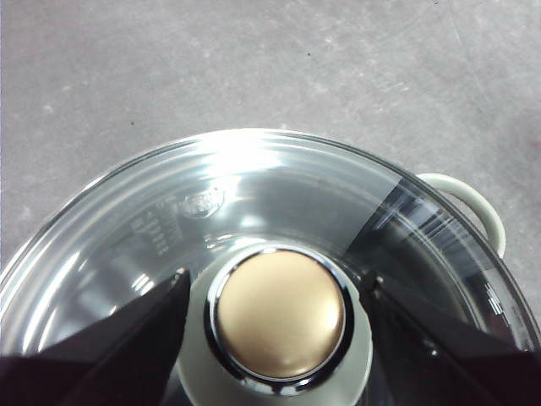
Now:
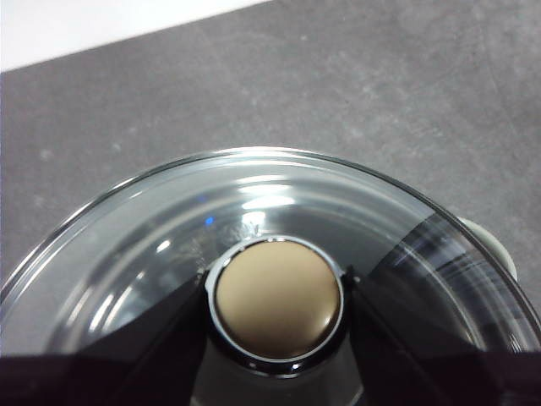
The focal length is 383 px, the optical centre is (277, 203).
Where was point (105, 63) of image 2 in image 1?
[28, 11]
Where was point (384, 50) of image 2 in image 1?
out of view
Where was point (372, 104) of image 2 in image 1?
[335, 57]
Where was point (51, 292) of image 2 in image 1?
out of view
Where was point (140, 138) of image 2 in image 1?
[76, 97]
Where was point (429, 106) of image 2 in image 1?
[394, 58]
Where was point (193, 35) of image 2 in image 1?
out of view
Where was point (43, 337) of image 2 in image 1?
out of view
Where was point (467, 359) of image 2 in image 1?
on the gripper
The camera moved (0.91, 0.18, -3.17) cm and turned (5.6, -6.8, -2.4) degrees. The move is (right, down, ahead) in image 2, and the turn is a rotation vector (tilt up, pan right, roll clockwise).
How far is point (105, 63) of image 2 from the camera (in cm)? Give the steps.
In image 1: (28, 11)
Lens distortion: small
With the camera's turn undone = (28, 11) rotated by (-5.6, 6.8, 2.4) degrees = (103, 58)
Parallax in y = 58 - 63 = -5 px, too small to triangulate
Depth ≈ 57.2 cm
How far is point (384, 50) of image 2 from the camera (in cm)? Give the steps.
In image 1: out of view, so can't triangulate
Depth ≈ 57.8 cm
